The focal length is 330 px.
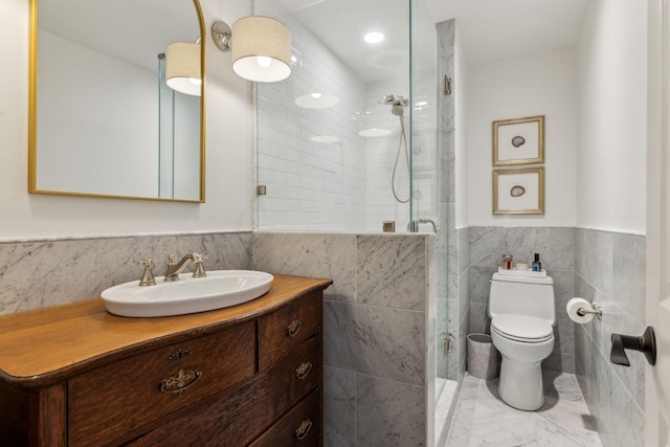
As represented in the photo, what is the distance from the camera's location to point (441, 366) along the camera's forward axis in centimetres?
223

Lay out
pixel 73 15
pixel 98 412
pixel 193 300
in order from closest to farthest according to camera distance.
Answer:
pixel 98 412, pixel 193 300, pixel 73 15

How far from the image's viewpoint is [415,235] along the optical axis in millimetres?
1368

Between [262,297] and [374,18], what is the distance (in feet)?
5.22

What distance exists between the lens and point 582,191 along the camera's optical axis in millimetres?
2436

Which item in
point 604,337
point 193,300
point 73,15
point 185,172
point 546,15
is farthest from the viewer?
point 546,15

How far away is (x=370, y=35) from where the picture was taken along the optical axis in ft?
6.28

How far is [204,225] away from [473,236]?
2.34 metres

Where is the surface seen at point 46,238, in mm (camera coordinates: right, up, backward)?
(-875, -44, -1014)

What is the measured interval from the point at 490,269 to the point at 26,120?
9.97 ft

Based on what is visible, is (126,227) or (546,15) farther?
(546,15)

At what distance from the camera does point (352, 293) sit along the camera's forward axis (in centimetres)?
149

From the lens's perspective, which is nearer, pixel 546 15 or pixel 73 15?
pixel 73 15

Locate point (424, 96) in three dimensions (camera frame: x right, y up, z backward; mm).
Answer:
(498, 704, -1856)

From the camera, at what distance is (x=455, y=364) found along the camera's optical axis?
2344 millimetres

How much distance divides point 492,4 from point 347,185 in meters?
1.54

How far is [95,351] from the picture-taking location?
66cm

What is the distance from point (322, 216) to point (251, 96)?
0.76 metres

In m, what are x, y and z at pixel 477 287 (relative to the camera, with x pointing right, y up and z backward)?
(1.26, -0.56, -2.93)

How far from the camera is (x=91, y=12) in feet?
3.70

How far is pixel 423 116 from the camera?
1.85 meters

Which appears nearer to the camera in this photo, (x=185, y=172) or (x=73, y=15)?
(x=73, y=15)

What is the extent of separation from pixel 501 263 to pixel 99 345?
290 centimetres
